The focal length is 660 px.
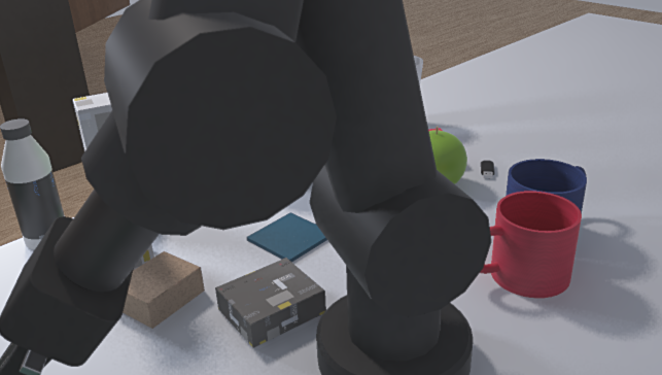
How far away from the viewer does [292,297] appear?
0.635 meters

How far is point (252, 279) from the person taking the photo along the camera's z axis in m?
0.662

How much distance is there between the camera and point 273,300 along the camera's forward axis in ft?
2.072

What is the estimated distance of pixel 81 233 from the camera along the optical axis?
383mm

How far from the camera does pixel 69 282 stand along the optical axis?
0.394 metres

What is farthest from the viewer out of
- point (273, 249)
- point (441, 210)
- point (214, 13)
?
point (273, 249)

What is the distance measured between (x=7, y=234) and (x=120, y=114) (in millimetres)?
2327

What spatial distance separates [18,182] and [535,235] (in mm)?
560

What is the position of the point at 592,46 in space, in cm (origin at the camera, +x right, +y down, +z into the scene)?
(55.1, -29.6, 138.9)

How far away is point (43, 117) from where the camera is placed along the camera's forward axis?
2694mm

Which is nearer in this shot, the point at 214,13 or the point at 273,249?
the point at 214,13

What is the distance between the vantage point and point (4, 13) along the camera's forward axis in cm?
246.1

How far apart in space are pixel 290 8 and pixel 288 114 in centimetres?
6.1

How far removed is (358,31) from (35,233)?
1.761 feet

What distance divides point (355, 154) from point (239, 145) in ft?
0.465

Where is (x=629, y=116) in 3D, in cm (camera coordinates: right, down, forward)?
(47.9, -11.3, 105.9)

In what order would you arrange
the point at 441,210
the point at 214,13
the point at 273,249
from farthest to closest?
the point at 273,249
the point at 441,210
the point at 214,13

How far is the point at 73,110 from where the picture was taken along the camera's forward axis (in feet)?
9.096

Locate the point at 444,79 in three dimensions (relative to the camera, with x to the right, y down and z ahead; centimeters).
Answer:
(21.4, -20.4, 124.5)

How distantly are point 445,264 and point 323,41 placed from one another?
0.192m

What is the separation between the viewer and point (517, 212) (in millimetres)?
708
